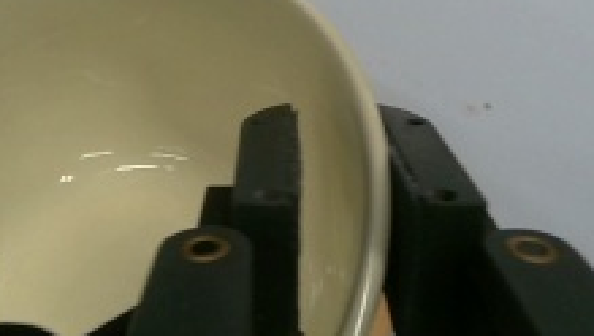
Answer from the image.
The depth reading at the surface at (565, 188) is 7.2 inches.
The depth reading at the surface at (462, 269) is 2.9 inches.
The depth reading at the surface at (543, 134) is 7.6 inches.
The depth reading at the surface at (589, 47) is 8.4 inches.
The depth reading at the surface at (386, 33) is 8.4 inches.
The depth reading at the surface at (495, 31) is 8.5 inches.
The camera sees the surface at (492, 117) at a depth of 7.7 inches.
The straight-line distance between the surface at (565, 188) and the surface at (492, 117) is 1.2 inches.
